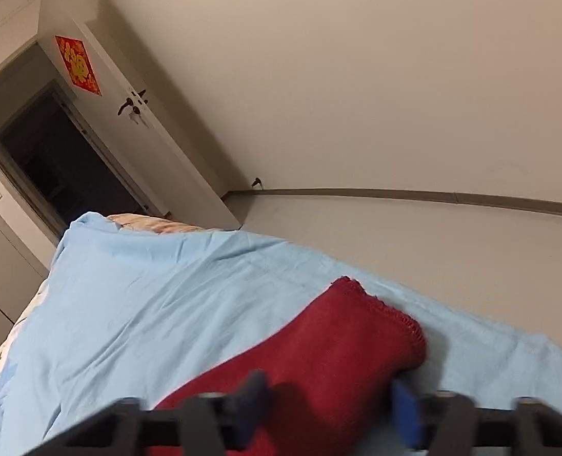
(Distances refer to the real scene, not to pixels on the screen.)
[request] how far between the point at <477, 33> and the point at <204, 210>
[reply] ~6.3 feet
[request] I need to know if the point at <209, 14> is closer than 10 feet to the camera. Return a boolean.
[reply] true
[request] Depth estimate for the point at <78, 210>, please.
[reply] ~12.6 feet
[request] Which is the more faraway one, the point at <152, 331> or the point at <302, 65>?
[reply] the point at <302, 65>
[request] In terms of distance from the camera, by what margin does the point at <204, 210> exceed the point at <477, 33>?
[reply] ~5.2 feet
